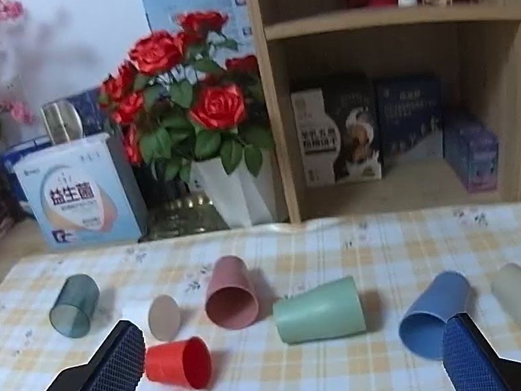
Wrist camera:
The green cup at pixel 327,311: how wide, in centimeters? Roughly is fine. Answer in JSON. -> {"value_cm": 6}
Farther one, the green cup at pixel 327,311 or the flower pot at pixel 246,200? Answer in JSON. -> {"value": "flower pot"}
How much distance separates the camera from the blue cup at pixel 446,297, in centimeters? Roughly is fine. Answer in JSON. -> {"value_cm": 44}
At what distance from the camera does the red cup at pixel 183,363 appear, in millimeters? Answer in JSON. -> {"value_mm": 429}
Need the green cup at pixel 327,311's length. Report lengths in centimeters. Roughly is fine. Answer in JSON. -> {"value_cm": 10}
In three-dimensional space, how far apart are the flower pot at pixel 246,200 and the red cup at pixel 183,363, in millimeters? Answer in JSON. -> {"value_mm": 350}
